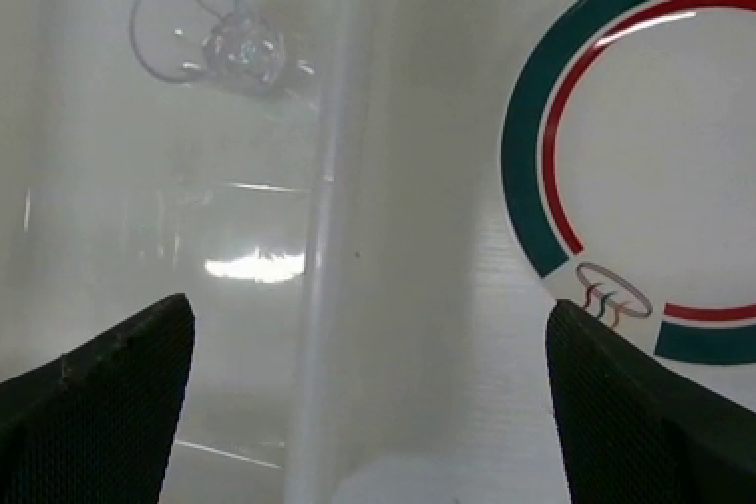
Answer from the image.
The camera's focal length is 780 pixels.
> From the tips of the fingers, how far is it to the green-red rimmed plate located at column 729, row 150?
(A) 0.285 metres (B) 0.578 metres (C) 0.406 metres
A
